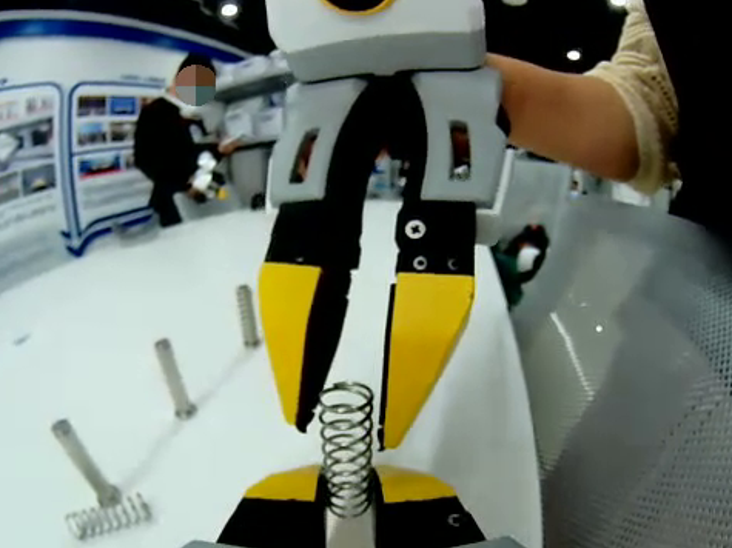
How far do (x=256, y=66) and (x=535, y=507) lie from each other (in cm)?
294.0

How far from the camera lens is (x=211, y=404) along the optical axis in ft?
0.66

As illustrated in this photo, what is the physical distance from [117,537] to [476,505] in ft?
0.62

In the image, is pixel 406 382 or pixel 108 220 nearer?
pixel 406 382

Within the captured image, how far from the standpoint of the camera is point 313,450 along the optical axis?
0.555 ft

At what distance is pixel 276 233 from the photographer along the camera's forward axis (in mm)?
98

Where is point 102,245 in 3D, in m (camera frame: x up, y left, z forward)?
(0.264, 1.820, 1.735)

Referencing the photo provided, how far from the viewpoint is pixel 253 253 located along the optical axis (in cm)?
63.4

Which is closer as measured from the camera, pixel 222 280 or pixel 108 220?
pixel 222 280

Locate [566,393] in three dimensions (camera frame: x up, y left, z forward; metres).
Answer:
(-0.090, -0.165, 0.216)

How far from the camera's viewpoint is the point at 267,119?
7.962 feet

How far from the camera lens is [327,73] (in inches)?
4.38

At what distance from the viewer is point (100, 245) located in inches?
67.62

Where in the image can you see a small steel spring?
[347, 445]

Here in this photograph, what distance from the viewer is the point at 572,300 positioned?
0.886ft

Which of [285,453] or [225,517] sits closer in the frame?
[225,517]

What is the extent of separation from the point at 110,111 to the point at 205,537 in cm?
265.0
